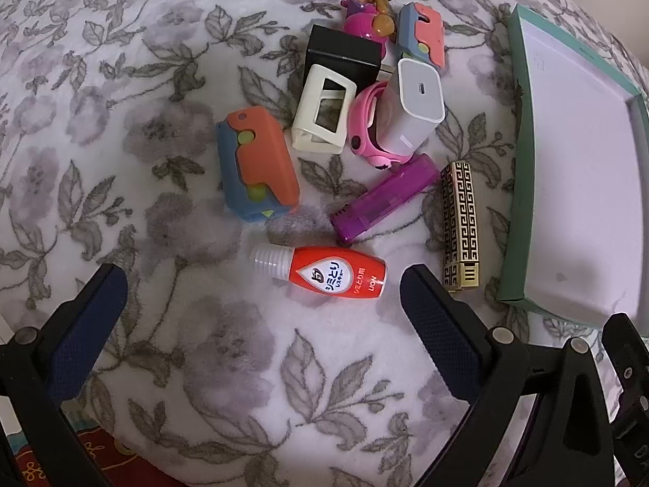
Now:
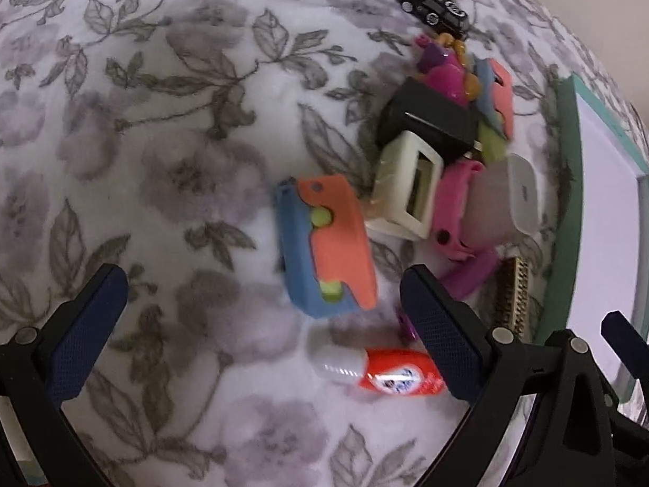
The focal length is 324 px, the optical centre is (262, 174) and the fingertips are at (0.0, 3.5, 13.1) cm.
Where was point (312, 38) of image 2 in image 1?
[251, 19]
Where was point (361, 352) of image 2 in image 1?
[291, 248]
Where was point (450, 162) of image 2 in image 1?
[364, 87]
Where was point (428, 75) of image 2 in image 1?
[343, 24]
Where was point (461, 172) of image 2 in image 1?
[370, 90]
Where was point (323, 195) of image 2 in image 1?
[247, 121]
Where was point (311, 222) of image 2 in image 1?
[238, 141]
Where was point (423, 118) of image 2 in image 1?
[325, 51]
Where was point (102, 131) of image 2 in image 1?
[97, 111]
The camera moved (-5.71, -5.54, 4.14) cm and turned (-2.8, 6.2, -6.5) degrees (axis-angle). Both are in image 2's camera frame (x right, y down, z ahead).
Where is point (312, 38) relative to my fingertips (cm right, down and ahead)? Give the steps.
Match in image 1: (251, 19)
Lens distortion: large, but it mostly cancels out here
Without the rotation = (251, 19) rotated by (2.8, -6.2, 6.5) degrees = (234, -4)
Shift in x = 234 − 312 = -78 px
Pixels from centre = 234 − 262 = -28 px
Depth = (focal length × move right − pixels from centre × move ahead) / shift = (324 × (-5.71) − (-28) × 4.14) / (-78) = (-1850.04 − (-115.92)) / (-78) = -1734.12 / (-78) = 22.2 cm
Right of the camera ≈ 3.7 cm
Down from the camera ≈ -10.0 cm
Offset = (right, down, depth) − fingertips = (3.7, -10.0, 22.2) − (0.0, 3.5, 13.1) = (3.7, -13.5, 9.1) cm
Between the fingers? no
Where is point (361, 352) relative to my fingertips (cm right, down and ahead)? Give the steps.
Match in image 1: (291, 248)
Lens distortion: too large to triangulate
Depth by eye ≈ 13.7 cm
Right of the camera ≈ 4.9 cm
Down from the camera ≈ 8.8 cm
Offset = (right, down, depth) − fingertips = (4.9, 8.8, 13.7) − (0.0, 3.5, 13.1) = (4.9, 5.3, 0.6) cm
Between the fingers? no
